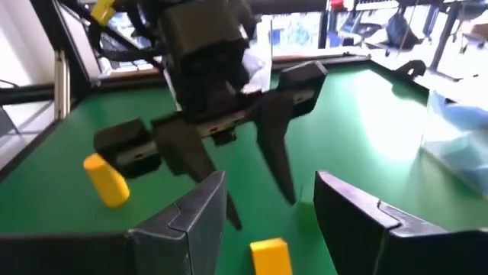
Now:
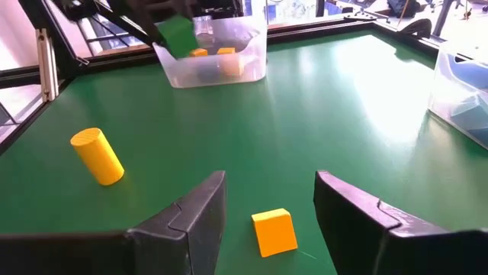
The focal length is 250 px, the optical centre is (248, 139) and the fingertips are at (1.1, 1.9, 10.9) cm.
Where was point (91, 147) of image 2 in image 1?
[101, 170]
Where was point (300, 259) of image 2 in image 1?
out of view
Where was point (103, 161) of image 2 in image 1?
[111, 185]
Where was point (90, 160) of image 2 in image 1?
[99, 182]
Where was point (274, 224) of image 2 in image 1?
[271, 255]
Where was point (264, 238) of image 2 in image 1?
[261, 268]
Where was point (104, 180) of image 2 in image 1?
[110, 203]
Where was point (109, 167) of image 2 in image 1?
[116, 191]
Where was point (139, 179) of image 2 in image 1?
[144, 203]
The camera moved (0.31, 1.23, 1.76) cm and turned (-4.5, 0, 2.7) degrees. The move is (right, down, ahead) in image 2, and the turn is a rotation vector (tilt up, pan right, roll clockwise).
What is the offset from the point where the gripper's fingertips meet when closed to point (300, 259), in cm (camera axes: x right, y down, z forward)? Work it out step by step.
In image 1: out of view, so can't triangulate
Depth by eye ~ 19.7 cm
Right of the camera = (x - centre x) * depth / focal length = (300 - 248) * 19.7 / 250 = 4.1 cm
Down from the camera = (y - centre y) * depth / focal length = (259 - 139) * 19.7 / 250 = 9.5 cm
From the fingertips = (right, down, depth) - fingertips = (4.1, 9.5, 19.7) - (1.1, 1.9, 10.9) = (3.0, 7.6, 8.8) cm
If I closed now, would that point be between the fingertips? no
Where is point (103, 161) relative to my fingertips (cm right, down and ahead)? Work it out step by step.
In image 1: (111, 185)
Lens distortion: small, but the point shifts too little to triangulate reliably
Depth by eye ~ 26.1 cm
Right of the camera ~ -15.3 cm
Down from the camera ~ 2.3 cm
From the fingertips = (right, down, depth) - fingertips = (-15.3, 2.3, 26.1) - (1.1, 1.9, 10.9) = (-16.4, 0.4, 15.2) cm
If I closed now, would that point be between the fingertips? no
